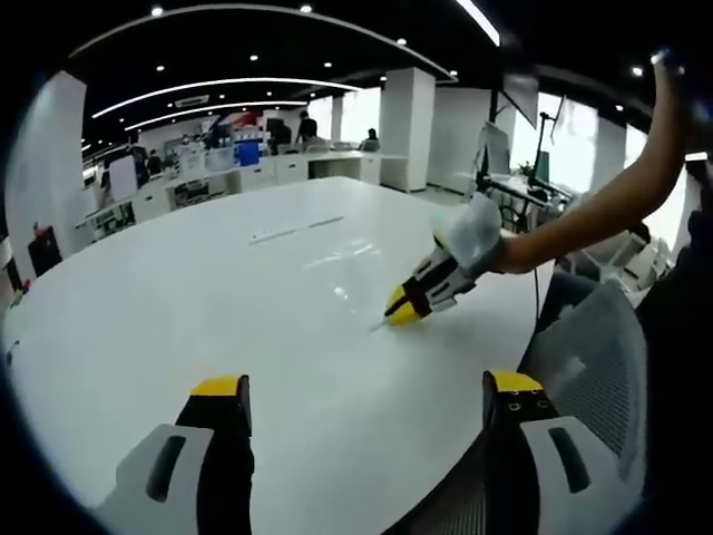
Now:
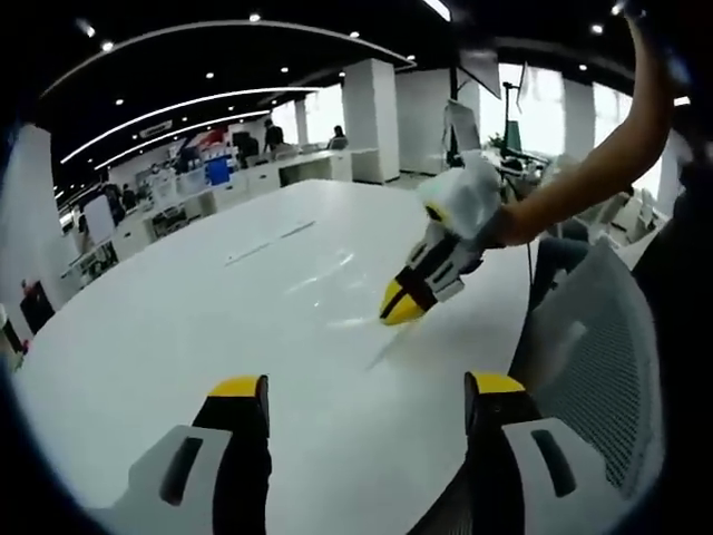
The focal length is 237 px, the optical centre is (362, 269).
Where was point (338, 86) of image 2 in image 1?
[377, 89]
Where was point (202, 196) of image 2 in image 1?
[228, 174]
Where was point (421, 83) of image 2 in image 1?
[461, 99]
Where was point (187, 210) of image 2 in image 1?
[211, 185]
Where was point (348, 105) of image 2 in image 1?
[385, 110]
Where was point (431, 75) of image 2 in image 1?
[472, 93]
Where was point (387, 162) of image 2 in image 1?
[415, 172]
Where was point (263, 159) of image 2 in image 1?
[294, 149]
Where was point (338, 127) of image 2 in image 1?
[372, 130]
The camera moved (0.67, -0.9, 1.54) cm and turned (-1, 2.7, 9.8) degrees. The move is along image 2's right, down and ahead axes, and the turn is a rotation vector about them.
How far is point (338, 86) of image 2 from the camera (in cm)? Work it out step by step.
Same point in image 1: (377, 89)
Lens distortion: too large to triangulate
Depth by eye ≈ 428.7 cm
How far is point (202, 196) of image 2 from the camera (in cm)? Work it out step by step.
Same point in image 1: (228, 174)
Lens distortion: too large to triangulate
Depth by eye ≈ 218.4 cm
